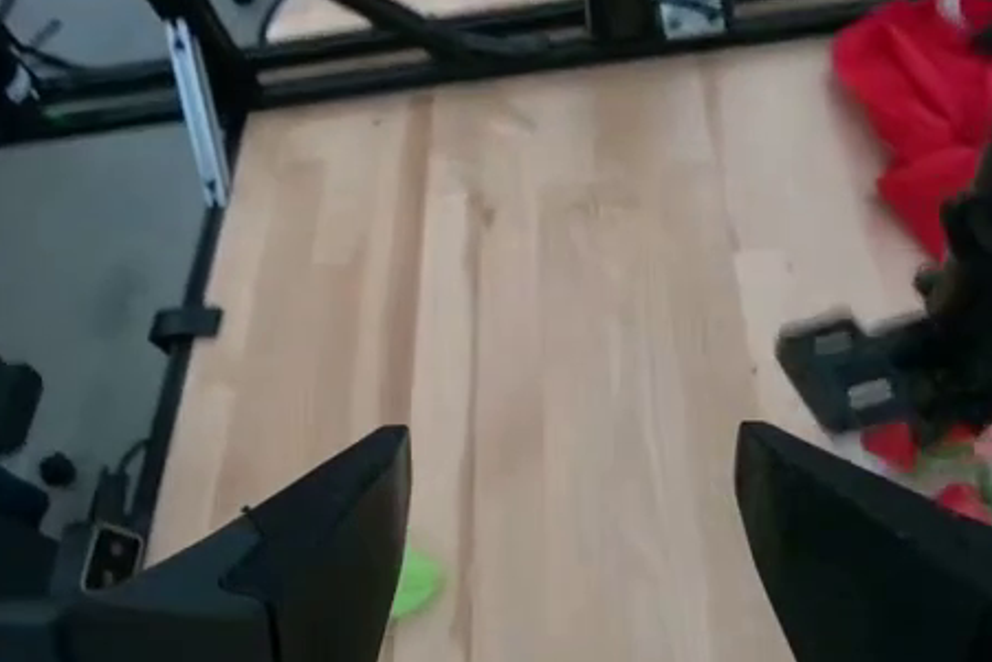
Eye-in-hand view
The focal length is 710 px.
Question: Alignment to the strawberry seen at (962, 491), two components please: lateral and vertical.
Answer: right 245 millimeters, down 163 millimeters

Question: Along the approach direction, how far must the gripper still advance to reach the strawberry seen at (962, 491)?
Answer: roughly 239 millimeters

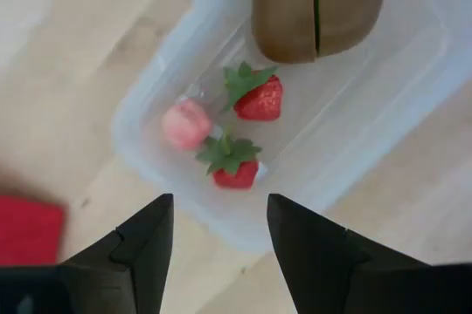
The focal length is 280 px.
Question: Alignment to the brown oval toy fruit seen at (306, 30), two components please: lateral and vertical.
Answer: right 43 millimeters, up 68 millimeters

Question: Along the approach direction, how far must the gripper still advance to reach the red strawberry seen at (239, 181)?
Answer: roughly 70 millimeters

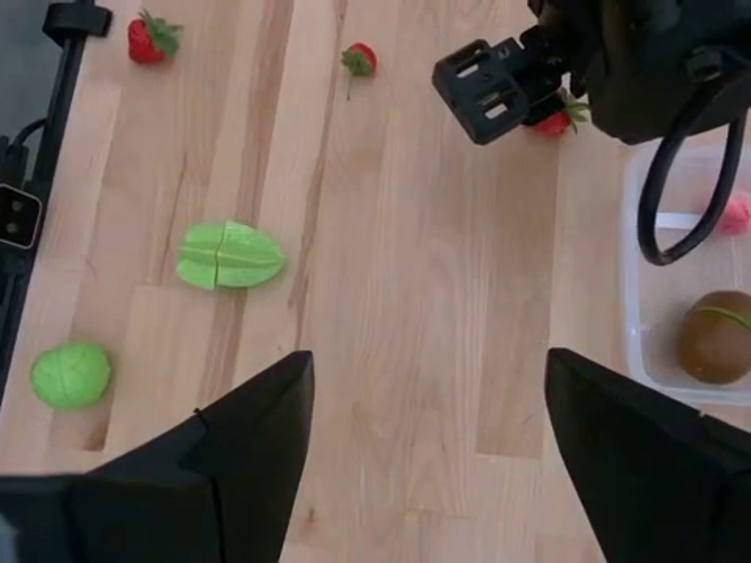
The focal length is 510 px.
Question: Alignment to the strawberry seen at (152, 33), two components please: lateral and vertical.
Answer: left 196 millimeters, up 104 millimeters

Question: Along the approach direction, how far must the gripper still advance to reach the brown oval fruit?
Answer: roughly 196 millimeters

